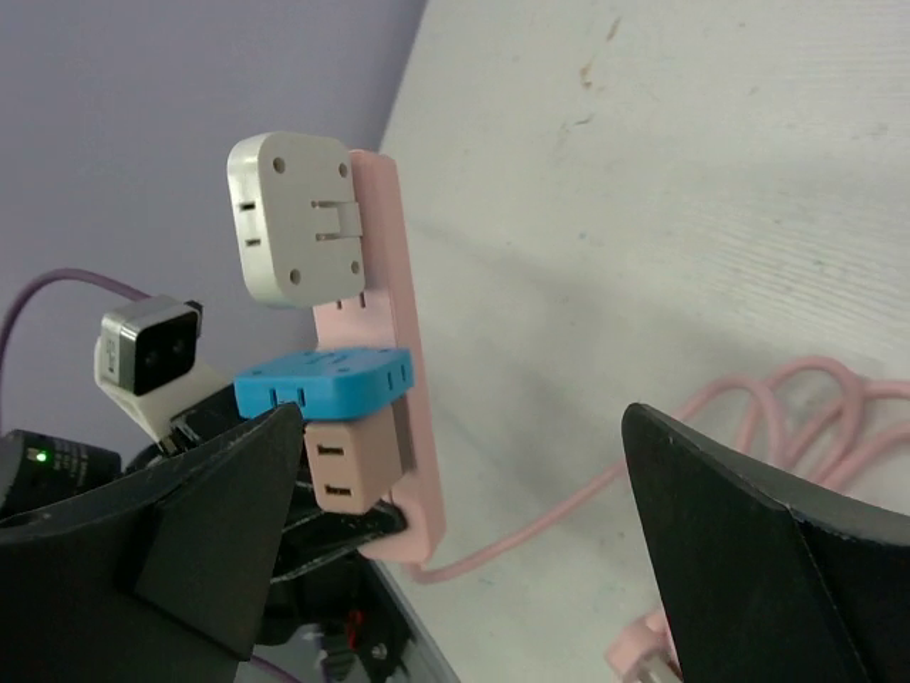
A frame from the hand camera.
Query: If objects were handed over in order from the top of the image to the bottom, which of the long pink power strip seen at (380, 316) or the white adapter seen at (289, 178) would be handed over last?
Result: The long pink power strip
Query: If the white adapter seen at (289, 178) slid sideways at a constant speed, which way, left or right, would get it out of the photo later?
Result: Right
